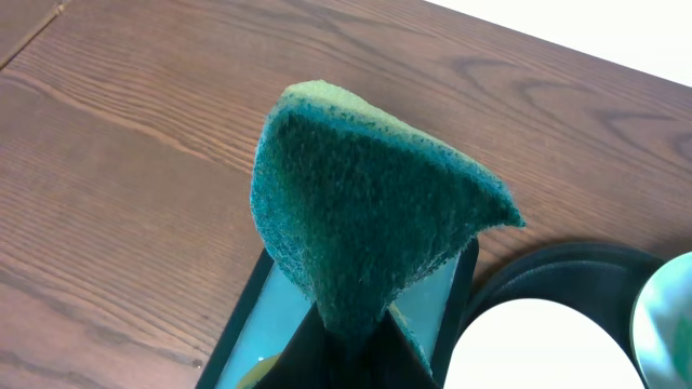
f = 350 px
> Is the green sponge at (368, 216) at a shallower depth than pixel (199, 48)? Yes or no?
yes
> Work out how far pixel (328, 206) is from the camera's viewpoint. Round it. Write numbers in words.
three inches
> pixel (674, 307) further from lens than pixel (165, 41)
Yes or no?
no
> Tell me whether pixel (169, 242) is closer to the camera than pixel (193, 31). Yes or no?
yes
> Tell me how far into the scene pixel (320, 75) sits, measured from the camera. Round it. Write numbers in words.
eighteen inches
> Judging from the image, how far is pixel (165, 41) from the green sponge at (368, 216)? Round it. Write numbers in words.
twenty inches
